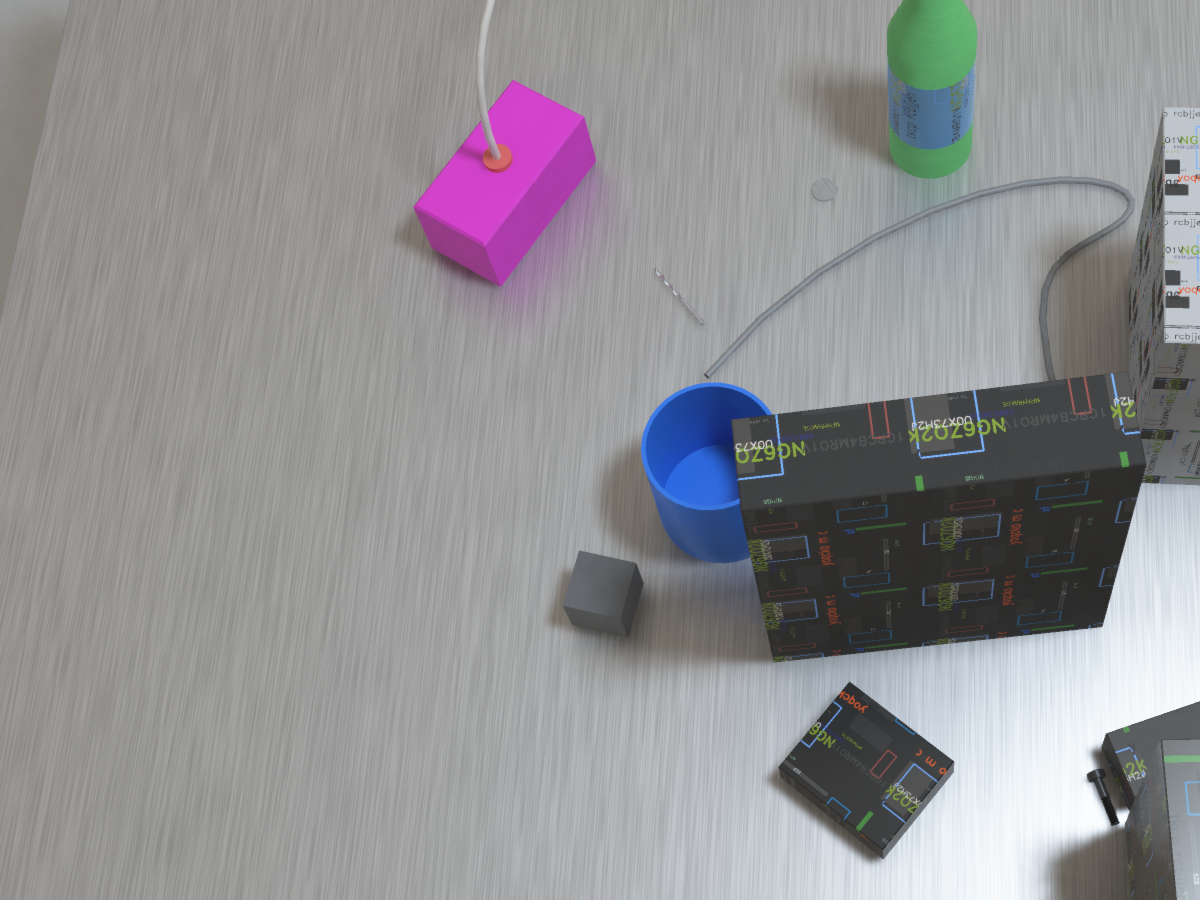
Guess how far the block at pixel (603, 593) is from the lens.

About 1.30 m

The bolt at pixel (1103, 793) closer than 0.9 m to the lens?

No

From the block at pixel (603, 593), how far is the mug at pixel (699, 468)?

About 0.12 m

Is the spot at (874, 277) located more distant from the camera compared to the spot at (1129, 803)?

Yes

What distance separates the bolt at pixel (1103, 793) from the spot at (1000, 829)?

About 0.07 m

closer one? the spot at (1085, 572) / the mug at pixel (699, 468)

The spot at (1085, 572)

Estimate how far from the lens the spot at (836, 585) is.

About 1.18 m

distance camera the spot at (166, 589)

About 1.40 m

